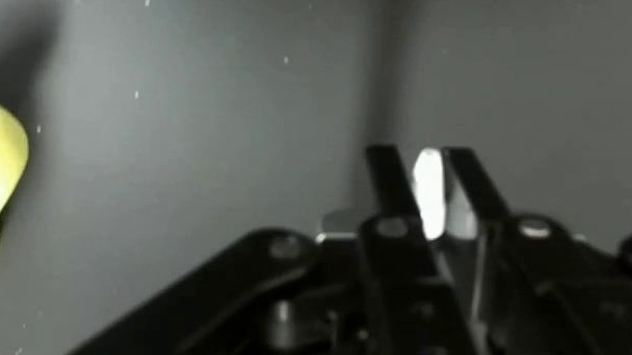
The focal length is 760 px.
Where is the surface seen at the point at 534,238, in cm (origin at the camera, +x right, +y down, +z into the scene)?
(3.6, 1.0, 12.9)

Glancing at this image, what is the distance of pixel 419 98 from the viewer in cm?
26.6

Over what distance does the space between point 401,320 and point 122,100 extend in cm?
17.1

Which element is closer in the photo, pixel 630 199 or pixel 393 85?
pixel 393 85

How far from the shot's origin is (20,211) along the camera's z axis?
262mm

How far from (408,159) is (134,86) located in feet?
0.335

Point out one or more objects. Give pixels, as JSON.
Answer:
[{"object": "pen", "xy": [429, 196]}]

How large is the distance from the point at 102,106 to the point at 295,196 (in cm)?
7.7

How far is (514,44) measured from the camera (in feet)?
0.858

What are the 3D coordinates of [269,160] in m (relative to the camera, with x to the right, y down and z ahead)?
(-0.017, -0.006, 0.269)

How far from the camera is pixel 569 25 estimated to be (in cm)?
26.1

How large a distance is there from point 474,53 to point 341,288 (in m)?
0.158

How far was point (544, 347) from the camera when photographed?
0.111 m

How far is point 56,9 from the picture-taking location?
22.6 centimetres

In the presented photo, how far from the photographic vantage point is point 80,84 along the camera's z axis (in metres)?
0.241

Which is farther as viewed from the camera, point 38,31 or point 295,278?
point 38,31

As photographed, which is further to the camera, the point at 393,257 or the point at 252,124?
the point at 252,124

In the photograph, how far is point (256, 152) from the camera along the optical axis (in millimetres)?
266
